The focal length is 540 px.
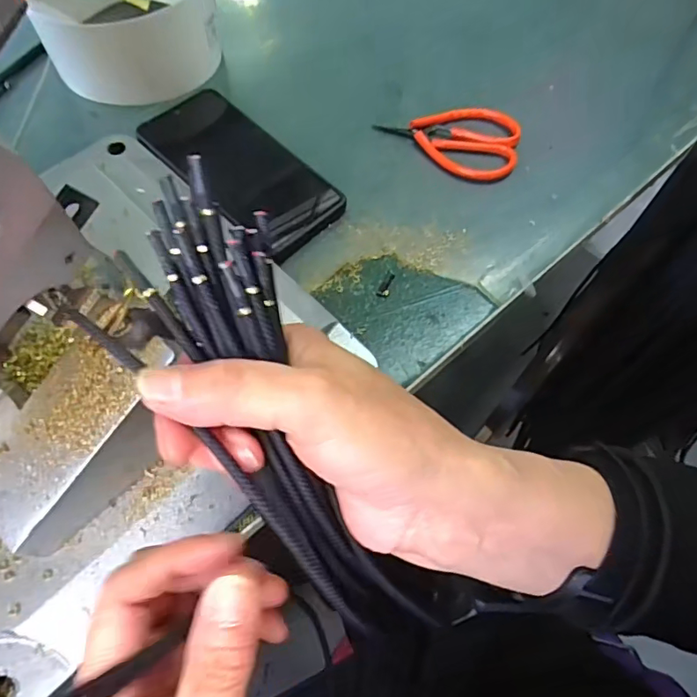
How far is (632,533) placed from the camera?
0.685 feet

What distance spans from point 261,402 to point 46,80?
0.455m

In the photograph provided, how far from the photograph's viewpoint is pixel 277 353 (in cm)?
17.8

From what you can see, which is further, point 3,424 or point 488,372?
point 488,372

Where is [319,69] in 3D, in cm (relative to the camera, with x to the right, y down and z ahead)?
(-2.5, -24.8, 47.6)

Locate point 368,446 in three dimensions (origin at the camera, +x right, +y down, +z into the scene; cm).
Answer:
(0.6, 3.0, 16.6)

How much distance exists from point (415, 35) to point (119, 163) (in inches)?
11.74

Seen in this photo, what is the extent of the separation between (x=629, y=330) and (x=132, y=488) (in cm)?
45.8

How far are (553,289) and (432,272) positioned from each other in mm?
914

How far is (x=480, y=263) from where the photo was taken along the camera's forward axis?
38.3 cm

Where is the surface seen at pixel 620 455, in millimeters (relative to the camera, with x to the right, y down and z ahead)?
(118, 46, 232)

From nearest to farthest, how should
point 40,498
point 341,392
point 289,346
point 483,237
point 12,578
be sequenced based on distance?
1. point 341,392
2. point 289,346
3. point 40,498
4. point 12,578
5. point 483,237

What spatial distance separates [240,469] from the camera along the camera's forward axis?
0.171 m

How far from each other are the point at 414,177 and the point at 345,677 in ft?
1.228

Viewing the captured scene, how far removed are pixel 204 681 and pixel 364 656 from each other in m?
0.265

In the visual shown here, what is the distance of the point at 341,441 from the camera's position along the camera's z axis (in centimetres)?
16.5

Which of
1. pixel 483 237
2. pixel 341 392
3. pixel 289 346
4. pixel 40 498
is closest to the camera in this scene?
pixel 341 392

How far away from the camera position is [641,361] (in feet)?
1.652

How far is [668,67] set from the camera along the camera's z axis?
1.603 ft

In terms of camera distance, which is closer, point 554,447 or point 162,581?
point 162,581

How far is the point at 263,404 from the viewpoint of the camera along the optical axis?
0.530 ft

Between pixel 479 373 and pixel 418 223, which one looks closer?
pixel 418 223

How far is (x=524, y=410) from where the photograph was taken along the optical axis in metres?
0.789
